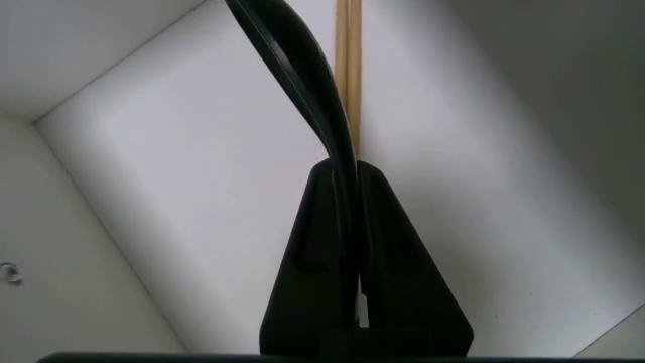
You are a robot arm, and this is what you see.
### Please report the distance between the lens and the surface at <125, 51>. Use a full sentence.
The surface at <125, 51> lies at roughly 18.6 cm from the camera.

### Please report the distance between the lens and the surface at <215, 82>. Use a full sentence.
The surface at <215, 82> lies at roughly 20.1 cm from the camera.

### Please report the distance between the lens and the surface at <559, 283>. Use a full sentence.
The surface at <559, 283> lies at roughly 18.5 cm from the camera.

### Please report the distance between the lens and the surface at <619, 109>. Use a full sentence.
The surface at <619, 109> lies at roughly 19.3 cm from the camera.

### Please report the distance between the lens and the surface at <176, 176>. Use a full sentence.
The surface at <176, 176> lies at roughly 19.5 cm from the camera.

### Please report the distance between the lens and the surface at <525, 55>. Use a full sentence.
The surface at <525, 55> lies at roughly 19.8 cm from the camera.

